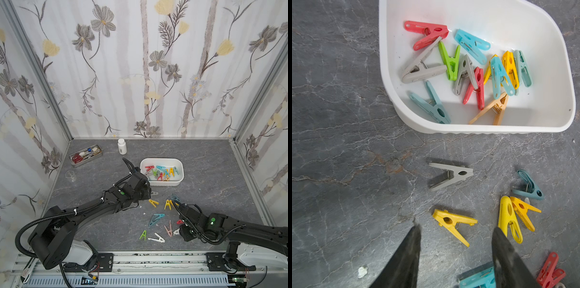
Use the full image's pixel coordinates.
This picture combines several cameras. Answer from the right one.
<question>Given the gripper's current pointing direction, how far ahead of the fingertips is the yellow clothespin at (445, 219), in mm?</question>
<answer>67 millimeters</answer>
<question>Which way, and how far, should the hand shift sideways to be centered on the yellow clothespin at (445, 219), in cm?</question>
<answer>1.1 centimeters to the left</answer>
